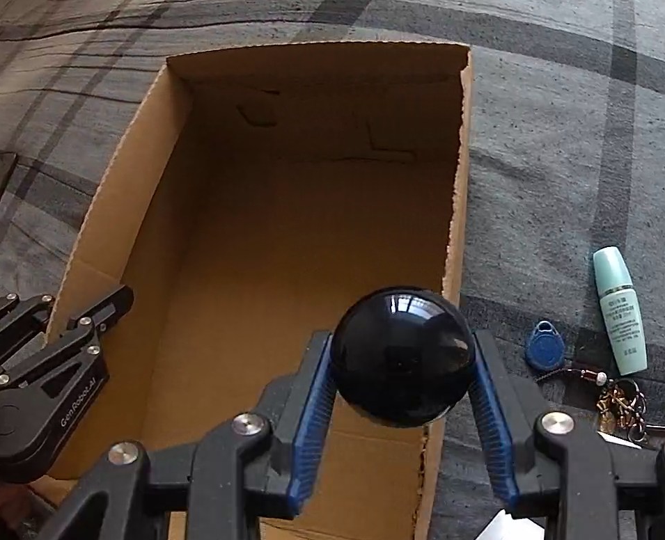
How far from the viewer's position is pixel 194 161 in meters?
0.323

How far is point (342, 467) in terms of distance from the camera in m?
0.251

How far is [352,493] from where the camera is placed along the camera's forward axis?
244 millimetres

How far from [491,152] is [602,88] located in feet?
0.457

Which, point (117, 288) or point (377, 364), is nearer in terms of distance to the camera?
point (377, 364)

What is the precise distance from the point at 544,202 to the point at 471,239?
0.062m

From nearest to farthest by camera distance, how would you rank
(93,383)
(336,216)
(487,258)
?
(93,383)
(487,258)
(336,216)

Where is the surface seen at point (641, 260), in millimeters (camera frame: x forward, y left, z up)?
(247, -217, 2)

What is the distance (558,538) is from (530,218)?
0.876 ft

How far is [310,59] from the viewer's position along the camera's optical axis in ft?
0.798

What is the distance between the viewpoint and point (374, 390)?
10.2 cm

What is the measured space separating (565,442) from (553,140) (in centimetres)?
29.5

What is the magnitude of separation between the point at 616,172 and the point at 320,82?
0.770 feet

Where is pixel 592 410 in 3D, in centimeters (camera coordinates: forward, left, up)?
(22.6, -16.1, -9.5)

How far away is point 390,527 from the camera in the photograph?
0.231 metres

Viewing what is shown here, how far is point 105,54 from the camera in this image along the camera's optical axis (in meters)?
0.498

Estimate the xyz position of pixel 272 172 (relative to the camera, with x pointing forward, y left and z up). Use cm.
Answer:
(34.1, 5.0, 7.8)

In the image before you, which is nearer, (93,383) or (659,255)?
(93,383)

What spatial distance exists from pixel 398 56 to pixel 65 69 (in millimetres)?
568

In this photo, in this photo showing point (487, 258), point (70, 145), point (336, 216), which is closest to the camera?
point (487, 258)

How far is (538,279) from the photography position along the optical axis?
0.862ft

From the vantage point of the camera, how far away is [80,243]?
0.224 m
